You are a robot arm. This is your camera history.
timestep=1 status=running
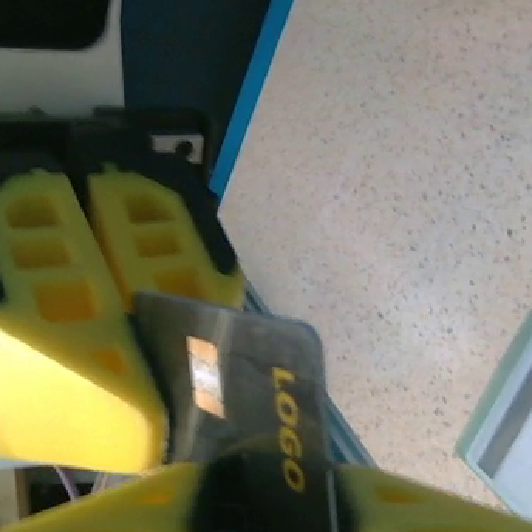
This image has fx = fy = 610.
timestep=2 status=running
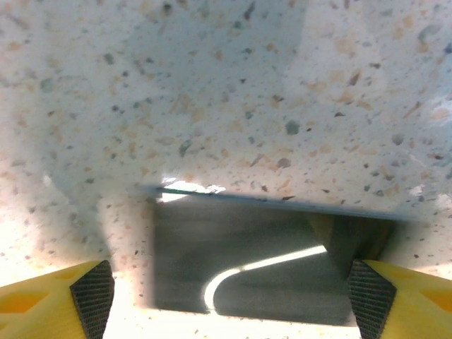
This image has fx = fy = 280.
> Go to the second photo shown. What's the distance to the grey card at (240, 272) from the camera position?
0.097 m, roughly.
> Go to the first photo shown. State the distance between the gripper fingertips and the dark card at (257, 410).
That's about 0.021 m.
